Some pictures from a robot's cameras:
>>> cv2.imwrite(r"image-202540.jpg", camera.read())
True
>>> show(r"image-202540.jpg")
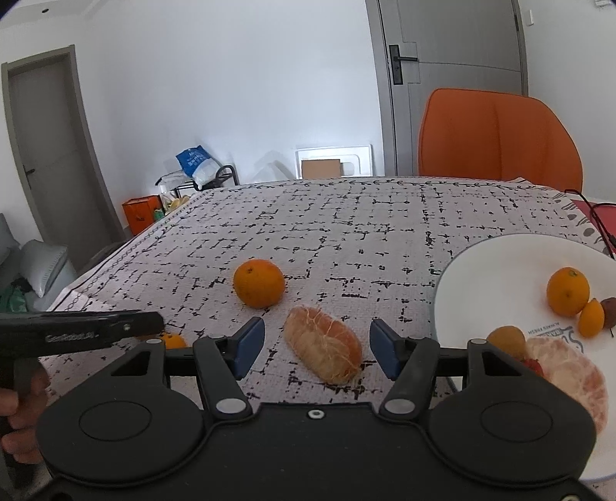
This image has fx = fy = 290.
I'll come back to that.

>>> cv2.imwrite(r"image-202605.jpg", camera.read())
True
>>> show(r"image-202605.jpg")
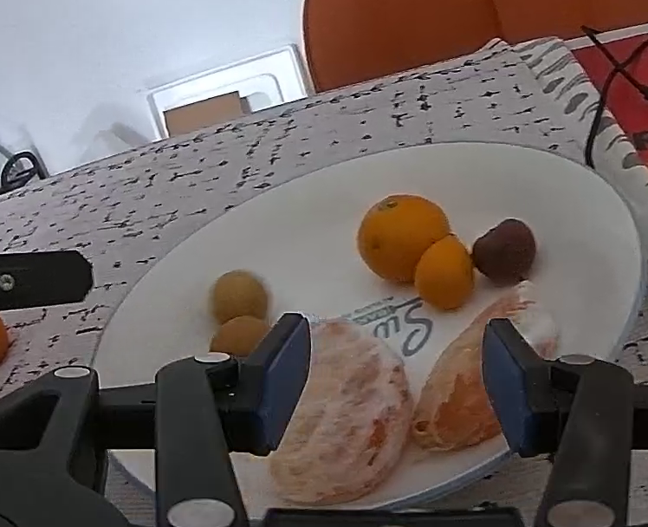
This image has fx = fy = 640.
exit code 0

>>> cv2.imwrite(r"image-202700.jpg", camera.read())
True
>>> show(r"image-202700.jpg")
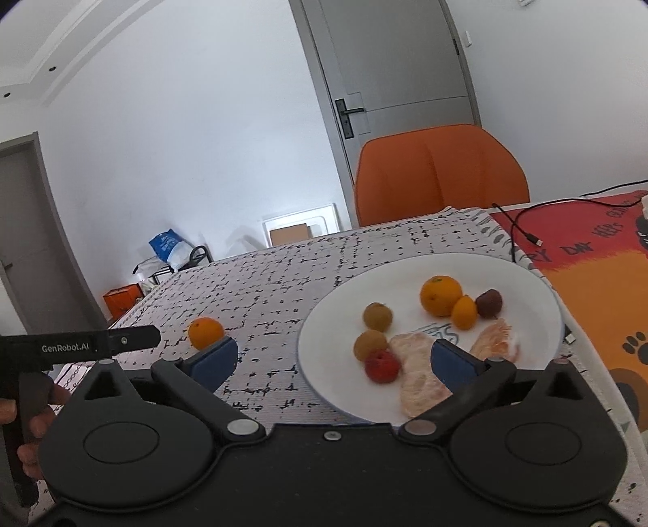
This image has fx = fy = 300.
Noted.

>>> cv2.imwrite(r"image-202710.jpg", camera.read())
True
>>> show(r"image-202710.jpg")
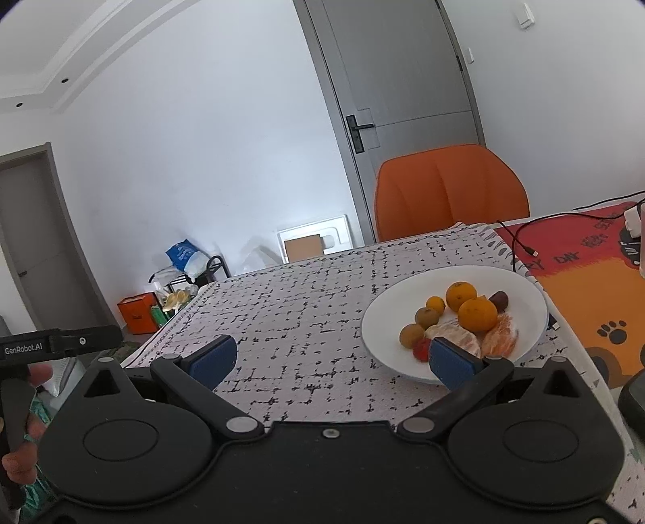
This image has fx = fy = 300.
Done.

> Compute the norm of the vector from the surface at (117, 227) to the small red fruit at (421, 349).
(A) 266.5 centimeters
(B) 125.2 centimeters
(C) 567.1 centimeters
A
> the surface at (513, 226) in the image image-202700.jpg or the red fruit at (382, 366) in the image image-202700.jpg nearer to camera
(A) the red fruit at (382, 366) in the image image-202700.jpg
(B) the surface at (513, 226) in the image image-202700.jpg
A
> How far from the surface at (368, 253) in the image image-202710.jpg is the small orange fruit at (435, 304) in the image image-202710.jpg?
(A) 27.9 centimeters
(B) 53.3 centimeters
A
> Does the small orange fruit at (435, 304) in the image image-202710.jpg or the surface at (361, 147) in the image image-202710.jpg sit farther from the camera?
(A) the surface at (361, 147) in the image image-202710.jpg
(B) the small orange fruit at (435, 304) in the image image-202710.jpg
A
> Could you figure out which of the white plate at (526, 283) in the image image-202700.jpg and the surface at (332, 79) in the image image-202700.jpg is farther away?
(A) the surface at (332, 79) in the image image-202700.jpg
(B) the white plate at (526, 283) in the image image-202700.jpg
A
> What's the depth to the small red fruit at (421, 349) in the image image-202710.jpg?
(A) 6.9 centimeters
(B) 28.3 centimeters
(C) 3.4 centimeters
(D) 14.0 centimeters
B
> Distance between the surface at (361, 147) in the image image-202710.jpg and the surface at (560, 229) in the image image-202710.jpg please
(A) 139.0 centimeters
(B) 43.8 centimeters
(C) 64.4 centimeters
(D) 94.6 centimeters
A
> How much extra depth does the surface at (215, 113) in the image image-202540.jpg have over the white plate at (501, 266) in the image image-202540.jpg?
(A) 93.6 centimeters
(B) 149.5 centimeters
B
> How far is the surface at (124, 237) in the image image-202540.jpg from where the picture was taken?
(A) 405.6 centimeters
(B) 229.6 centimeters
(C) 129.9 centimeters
B
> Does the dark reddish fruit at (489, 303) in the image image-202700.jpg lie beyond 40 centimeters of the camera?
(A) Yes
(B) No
B
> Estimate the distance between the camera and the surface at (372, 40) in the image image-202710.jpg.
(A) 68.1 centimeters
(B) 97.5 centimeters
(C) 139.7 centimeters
C
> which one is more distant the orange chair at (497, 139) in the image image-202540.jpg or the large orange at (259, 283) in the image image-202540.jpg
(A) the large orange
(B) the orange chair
B
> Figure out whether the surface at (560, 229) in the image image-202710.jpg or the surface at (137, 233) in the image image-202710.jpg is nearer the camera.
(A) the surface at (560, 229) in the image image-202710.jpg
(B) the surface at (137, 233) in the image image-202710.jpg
A
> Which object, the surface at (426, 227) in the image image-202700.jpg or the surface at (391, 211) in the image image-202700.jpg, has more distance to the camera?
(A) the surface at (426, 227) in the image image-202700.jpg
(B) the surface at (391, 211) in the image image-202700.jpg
B
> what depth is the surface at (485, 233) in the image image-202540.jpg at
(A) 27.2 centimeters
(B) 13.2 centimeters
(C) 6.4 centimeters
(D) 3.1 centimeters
A
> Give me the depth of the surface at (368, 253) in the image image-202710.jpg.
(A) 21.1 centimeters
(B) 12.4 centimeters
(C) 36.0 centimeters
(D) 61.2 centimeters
D
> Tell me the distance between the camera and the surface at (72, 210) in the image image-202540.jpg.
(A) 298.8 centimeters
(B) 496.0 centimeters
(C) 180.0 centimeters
C
